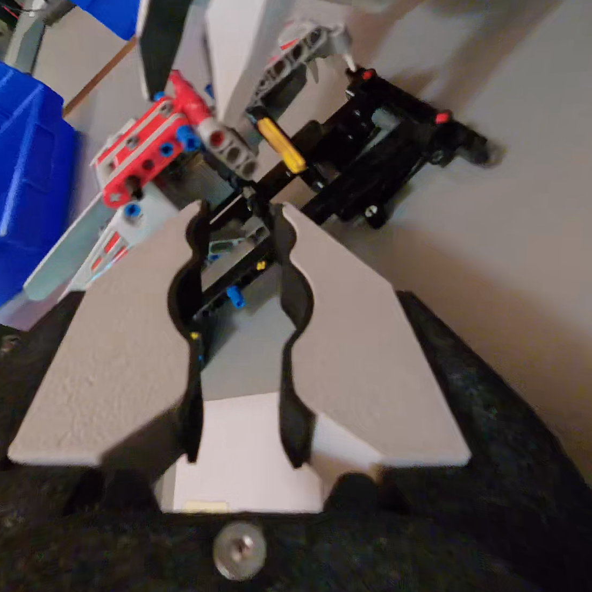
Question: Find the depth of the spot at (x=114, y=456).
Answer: about 64 mm

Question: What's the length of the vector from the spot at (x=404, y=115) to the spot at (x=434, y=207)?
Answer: about 39 mm

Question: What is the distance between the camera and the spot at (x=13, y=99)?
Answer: about 389 mm

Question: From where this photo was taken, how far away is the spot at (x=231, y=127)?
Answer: about 120 mm

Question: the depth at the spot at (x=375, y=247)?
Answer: about 184 mm

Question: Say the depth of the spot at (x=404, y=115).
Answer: about 174 mm

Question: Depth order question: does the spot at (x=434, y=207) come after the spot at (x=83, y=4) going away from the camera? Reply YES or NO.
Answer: NO

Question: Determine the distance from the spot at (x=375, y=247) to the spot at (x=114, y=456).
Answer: about 141 mm

